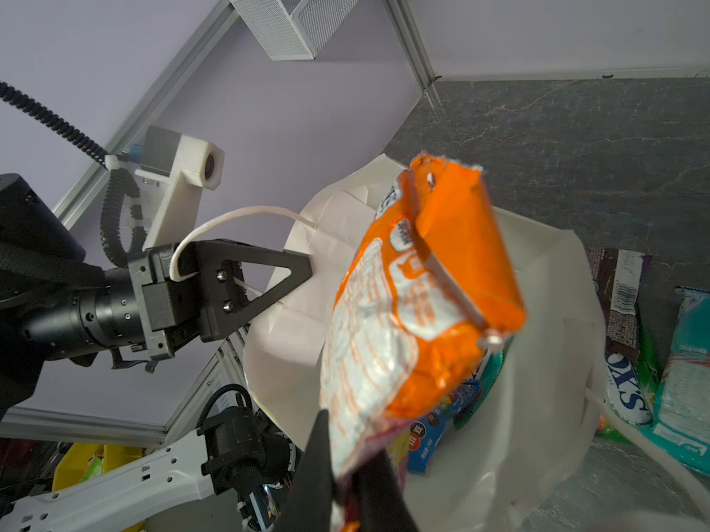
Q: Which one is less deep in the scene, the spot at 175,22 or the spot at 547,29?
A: the spot at 175,22
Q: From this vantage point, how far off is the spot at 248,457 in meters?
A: 0.381 m
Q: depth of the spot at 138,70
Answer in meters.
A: 0.427 m
